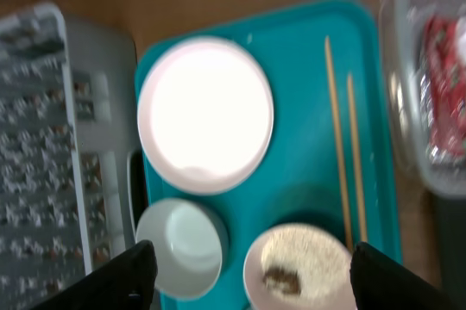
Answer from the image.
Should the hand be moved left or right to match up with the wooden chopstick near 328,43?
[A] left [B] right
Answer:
[B]
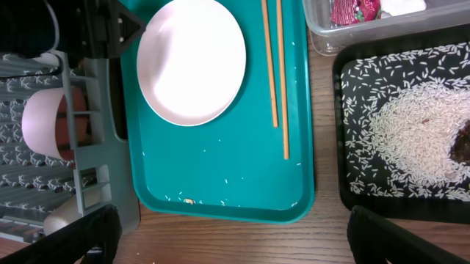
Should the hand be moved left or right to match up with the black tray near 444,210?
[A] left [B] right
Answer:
[B]
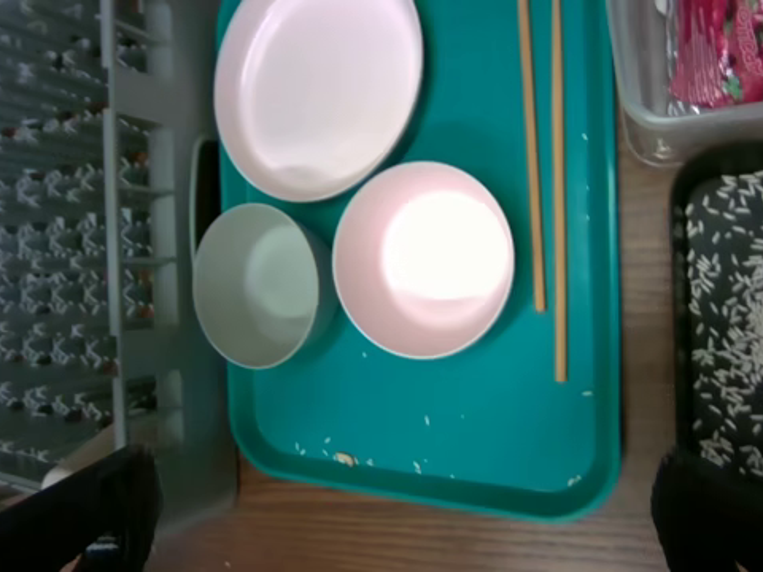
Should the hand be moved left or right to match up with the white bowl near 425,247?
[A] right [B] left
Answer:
[A]
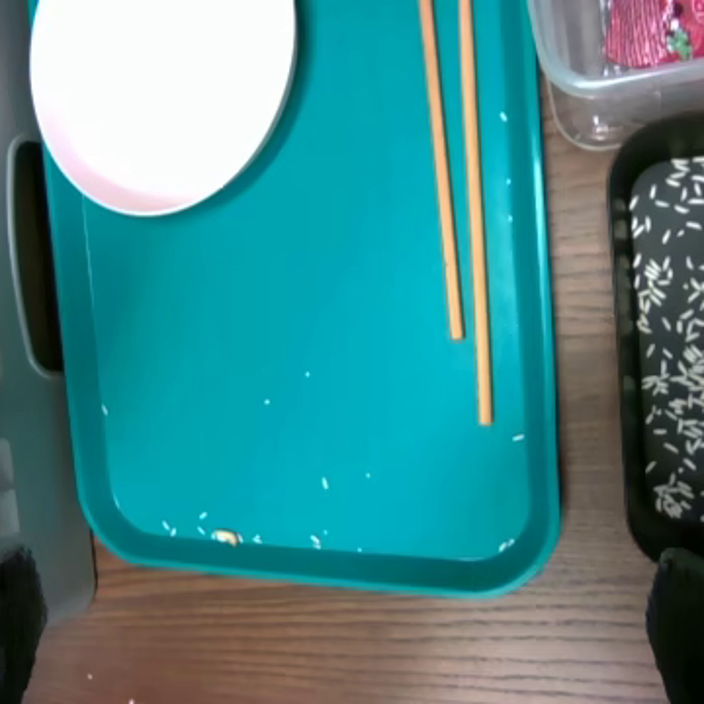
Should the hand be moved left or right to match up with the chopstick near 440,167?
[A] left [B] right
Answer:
[B]
